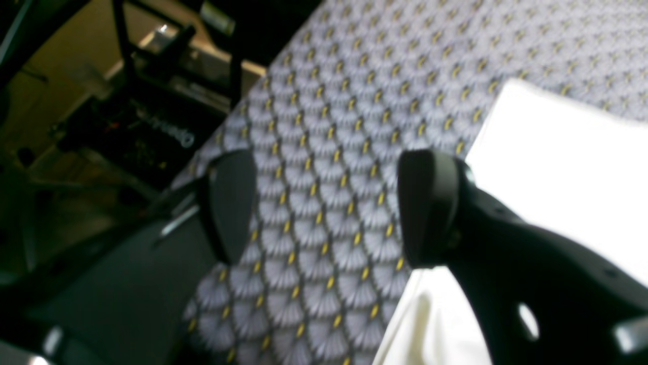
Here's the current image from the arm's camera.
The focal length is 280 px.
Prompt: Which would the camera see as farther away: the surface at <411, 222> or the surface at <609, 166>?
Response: The surface at <609, 166>

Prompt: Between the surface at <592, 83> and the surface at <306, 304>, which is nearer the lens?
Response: The surface at <306, 304>

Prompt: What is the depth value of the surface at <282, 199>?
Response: Approximately 25.4 centimeters

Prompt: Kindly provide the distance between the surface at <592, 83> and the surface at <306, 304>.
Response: Approximately 34.8 centimeters

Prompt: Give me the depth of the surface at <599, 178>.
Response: Approximately 23.6 centimeters

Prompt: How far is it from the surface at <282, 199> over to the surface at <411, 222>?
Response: Approximately 18.1 centimeters

